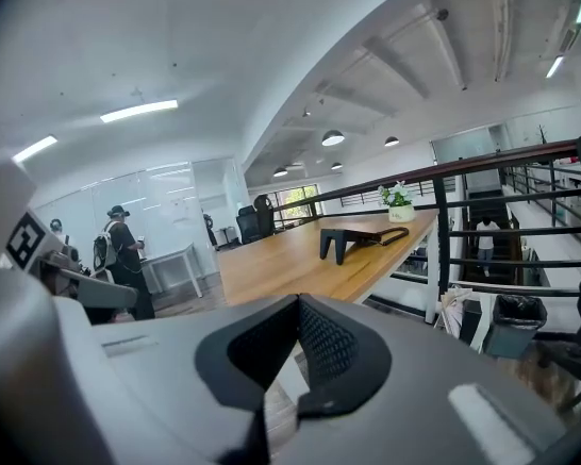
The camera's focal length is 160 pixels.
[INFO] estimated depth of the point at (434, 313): 0.78 metres.
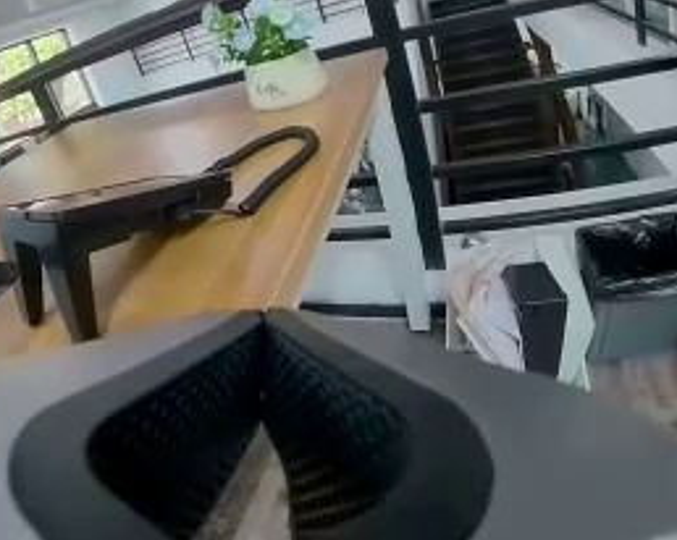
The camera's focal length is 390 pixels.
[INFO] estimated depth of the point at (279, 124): 0.51 metres.
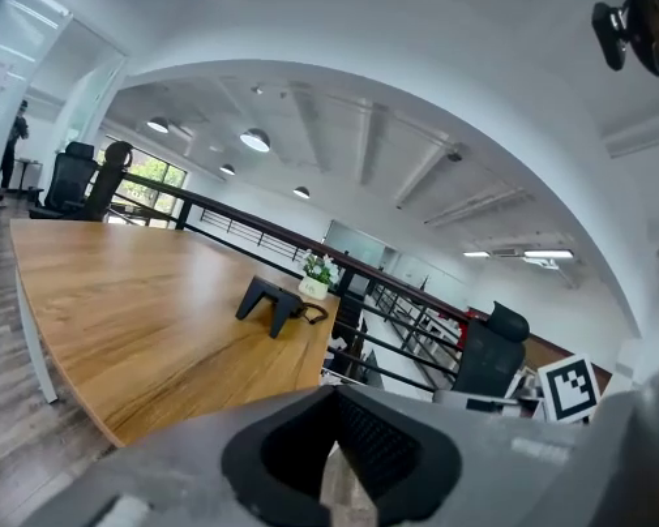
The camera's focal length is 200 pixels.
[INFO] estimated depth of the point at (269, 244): 6.18 metres.
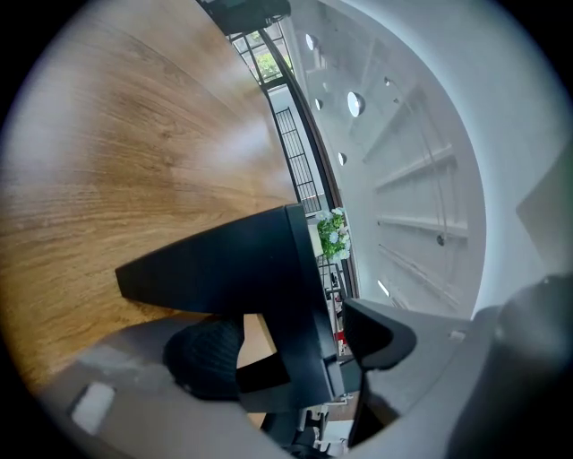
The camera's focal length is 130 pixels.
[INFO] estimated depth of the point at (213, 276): 0.08 metres.
